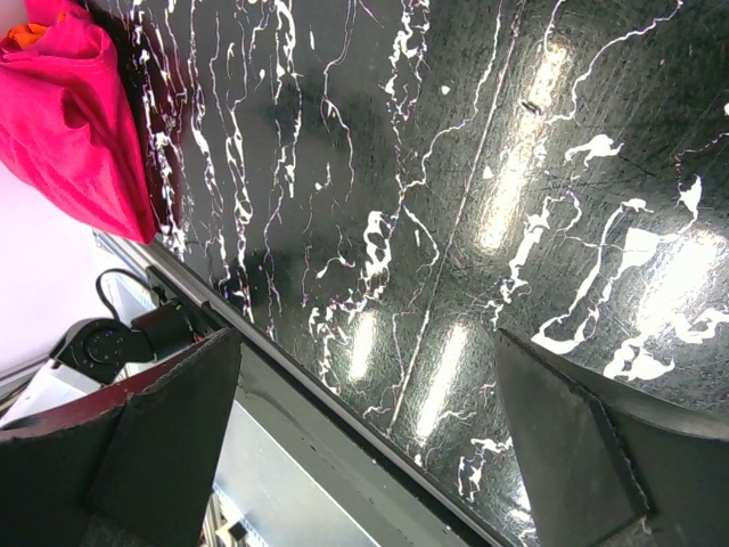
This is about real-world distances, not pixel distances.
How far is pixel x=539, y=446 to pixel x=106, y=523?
3.7 inches
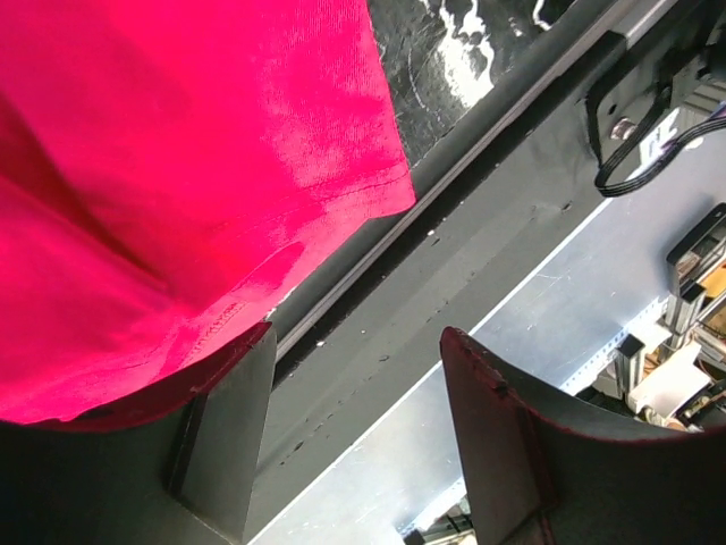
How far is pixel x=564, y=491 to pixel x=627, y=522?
0.4 inches
